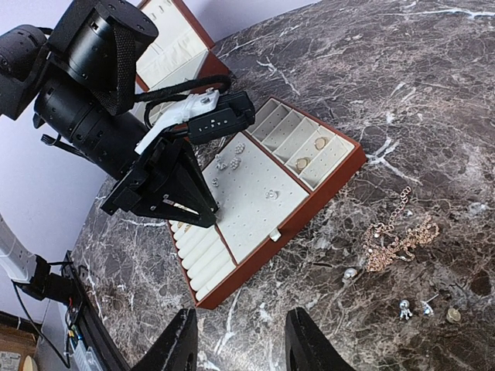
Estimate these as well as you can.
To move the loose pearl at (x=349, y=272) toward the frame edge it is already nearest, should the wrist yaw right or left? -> left
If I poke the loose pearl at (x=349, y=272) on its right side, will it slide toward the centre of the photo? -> yes
